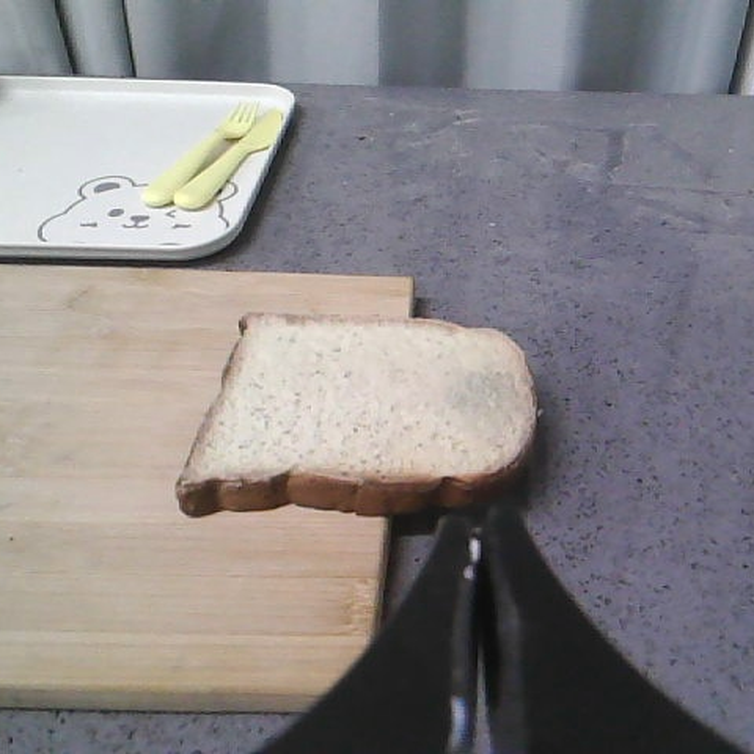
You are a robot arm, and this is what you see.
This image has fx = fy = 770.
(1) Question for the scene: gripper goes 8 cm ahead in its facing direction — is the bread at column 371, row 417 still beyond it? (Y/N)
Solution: Y
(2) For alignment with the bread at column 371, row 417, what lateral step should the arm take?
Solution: With respect to the gripper tips, the lateral displacement of the bread at column 371, row 417 is 5 cm left.
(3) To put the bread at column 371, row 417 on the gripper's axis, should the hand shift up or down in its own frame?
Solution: For pointing at the bread at column 371, row 417, the required vertical shift in the gripper's own frame is down.
